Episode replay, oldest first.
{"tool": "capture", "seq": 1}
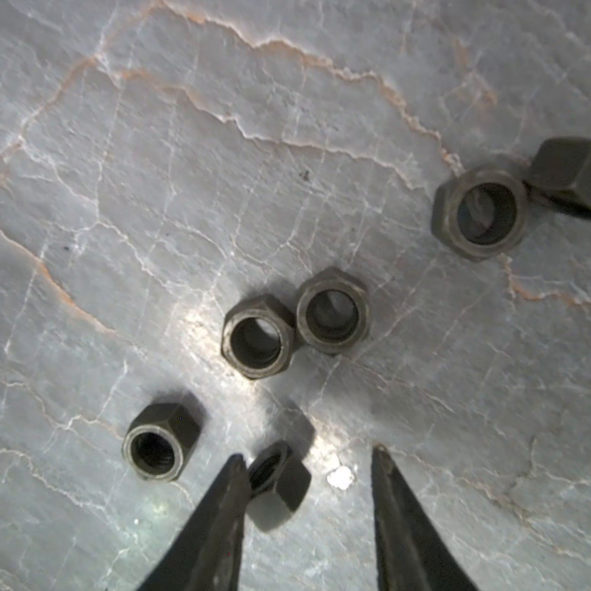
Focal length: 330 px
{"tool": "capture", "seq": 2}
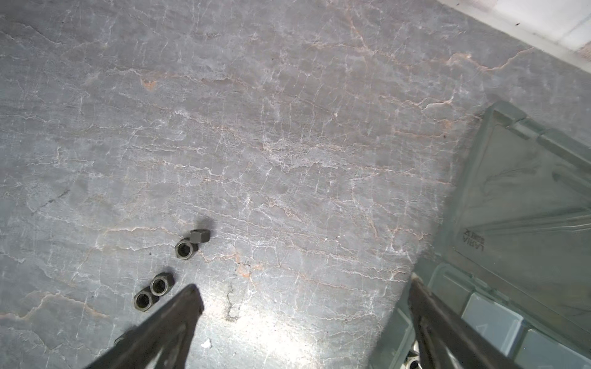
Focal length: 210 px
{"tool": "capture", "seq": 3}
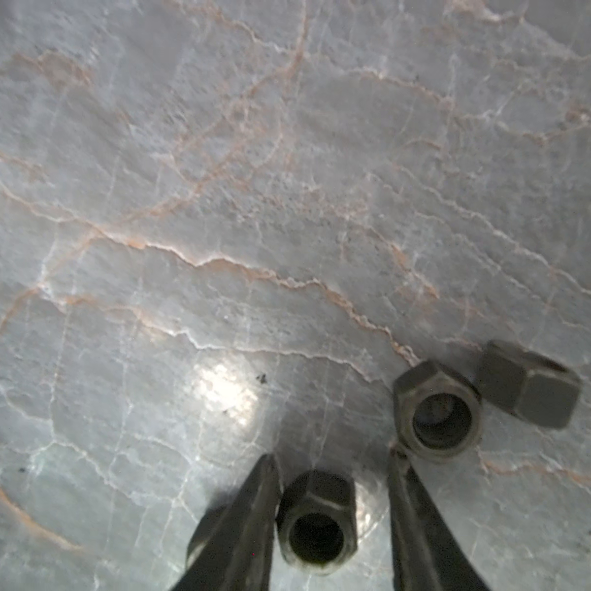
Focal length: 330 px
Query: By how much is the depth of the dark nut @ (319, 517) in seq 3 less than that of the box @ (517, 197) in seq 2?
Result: 16.0 centimetres
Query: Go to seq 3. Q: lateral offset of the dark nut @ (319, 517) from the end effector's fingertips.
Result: 0.6 centimetres to the left
